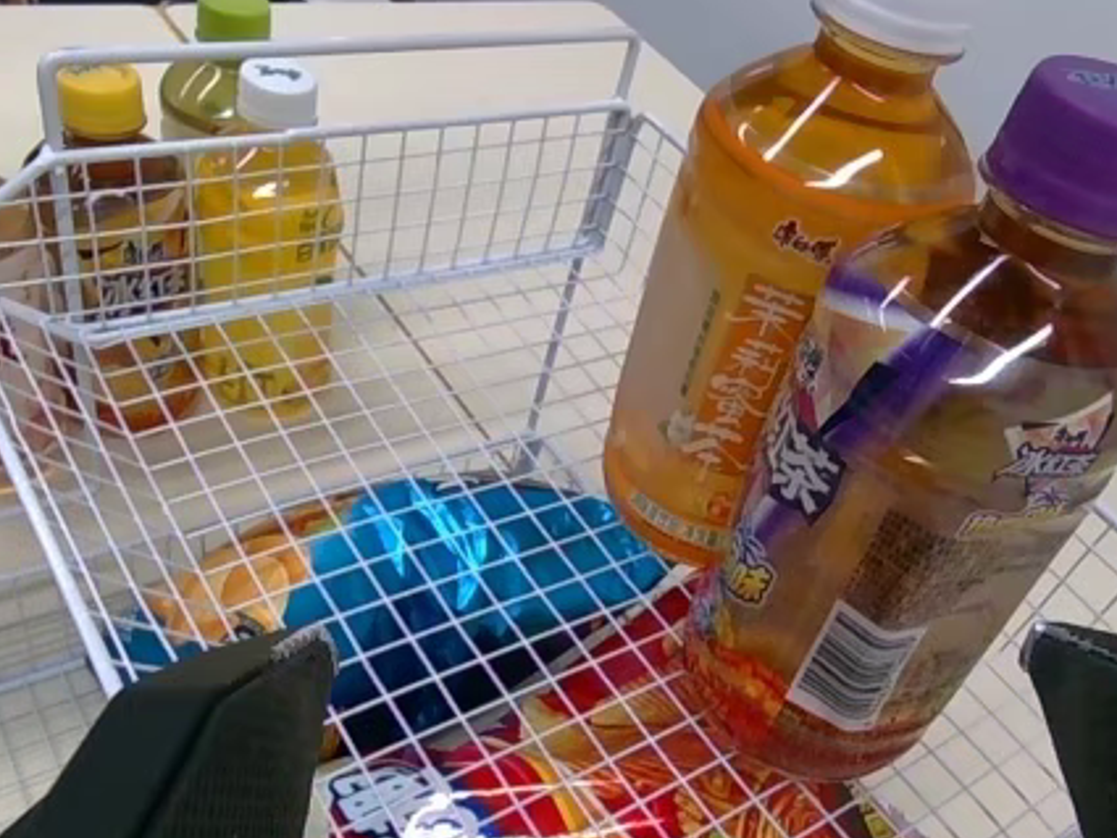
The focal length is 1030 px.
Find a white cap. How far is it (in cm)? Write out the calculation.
Pixel: (274, 85)
Edge pixels: (237, 94), (316, 94)
Apparent size = 316 − 237 = 79 px
True size ≈ 3.1 cm
Depth = focal length × true size ÷ apparent size = 1030 × 3.1 ÷ 79 = 40.4 cm
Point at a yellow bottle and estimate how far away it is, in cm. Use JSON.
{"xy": [269, 200], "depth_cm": 41.2}
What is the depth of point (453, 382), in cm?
53.8
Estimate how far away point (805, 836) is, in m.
0.312
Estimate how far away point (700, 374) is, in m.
0.257
